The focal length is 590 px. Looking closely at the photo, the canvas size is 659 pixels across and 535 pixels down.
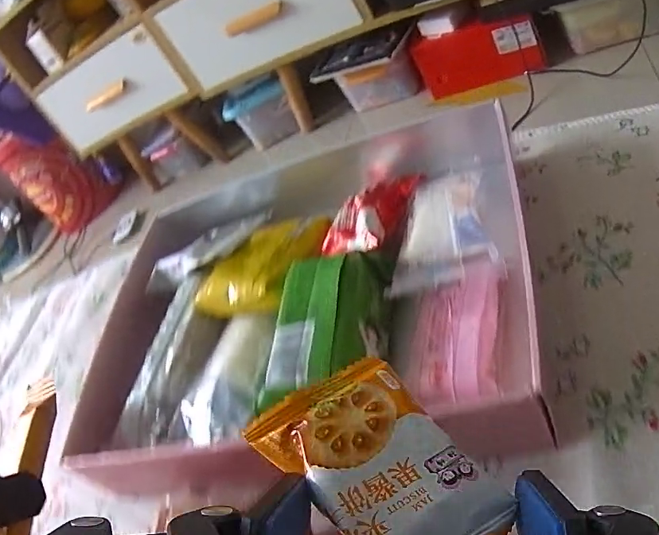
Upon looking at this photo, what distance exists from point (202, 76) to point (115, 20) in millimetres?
282

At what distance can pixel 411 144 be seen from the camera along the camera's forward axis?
339mm

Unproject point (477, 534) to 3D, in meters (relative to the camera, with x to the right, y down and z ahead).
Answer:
(0.031, 0.057, 0.115)

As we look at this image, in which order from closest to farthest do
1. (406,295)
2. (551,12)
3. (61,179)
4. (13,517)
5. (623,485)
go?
(13,517) < (623,485) < (406,295) < (551,12) < (61,179)

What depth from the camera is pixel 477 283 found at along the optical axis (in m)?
0.25

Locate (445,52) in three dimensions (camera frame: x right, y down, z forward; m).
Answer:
(0.191, -0.382, 0.983)

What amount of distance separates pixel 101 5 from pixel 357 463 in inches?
52.35

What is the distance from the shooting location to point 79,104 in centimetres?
120.2

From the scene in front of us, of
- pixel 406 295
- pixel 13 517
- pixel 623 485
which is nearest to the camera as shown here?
pixel 13 517

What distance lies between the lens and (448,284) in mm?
259

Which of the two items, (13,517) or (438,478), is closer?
(438,478)

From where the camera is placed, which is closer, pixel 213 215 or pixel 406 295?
pixel 406 295

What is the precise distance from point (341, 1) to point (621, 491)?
94.6 cm

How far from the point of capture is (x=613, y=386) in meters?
0.21

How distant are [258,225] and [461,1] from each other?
76.8 cm

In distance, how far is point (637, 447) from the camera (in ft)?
0.63

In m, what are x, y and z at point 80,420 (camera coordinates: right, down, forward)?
(-0.140, 0.080, 0.301)

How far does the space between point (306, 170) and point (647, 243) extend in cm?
20.2

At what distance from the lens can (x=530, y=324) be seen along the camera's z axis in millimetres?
204

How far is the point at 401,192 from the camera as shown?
1.058 feet

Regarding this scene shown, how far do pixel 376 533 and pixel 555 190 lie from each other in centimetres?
24.0

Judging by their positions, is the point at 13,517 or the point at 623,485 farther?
the point at 623,485

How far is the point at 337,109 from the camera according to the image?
1207 millimetres
